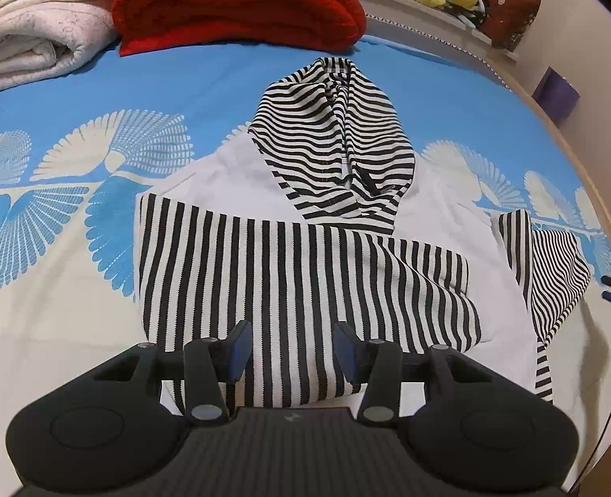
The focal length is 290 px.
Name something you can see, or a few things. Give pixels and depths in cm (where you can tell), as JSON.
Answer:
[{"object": "folded white blanket", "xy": [40, 45]}, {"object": "red blanket", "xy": [235, 21], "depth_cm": 48.3}, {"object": "black-and-white striped hoodie", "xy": [303, 269], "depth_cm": 29.6}, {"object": "blue-and-cream patterned bedspread", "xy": [67, 238], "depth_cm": 25.7}]

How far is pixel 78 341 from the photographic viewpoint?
212 mm

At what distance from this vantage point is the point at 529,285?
1.088ft

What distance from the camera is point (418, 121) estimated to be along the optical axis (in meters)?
0.494

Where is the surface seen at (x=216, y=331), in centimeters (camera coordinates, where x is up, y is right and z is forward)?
(-7.6, -8.2, 25.0)

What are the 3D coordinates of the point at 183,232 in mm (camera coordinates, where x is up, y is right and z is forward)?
(17, -125, 278)

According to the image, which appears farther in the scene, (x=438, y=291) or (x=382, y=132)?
(x=382, y=132)

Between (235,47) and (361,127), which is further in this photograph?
(235,47)

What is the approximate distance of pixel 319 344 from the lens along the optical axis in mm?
262

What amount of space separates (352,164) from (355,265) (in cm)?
14.3

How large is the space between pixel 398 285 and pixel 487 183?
322 mm

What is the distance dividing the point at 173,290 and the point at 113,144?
260 mm

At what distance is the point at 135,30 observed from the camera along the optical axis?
0.428 m

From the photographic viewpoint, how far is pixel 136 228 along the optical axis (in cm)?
26.9

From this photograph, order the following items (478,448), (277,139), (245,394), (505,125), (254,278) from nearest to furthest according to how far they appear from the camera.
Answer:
(478,448), (245,394), (254,278), (277,139), (505,125)

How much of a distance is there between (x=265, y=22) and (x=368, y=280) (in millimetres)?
596

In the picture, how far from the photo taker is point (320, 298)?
285 mm

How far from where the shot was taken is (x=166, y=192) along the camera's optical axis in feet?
0.996
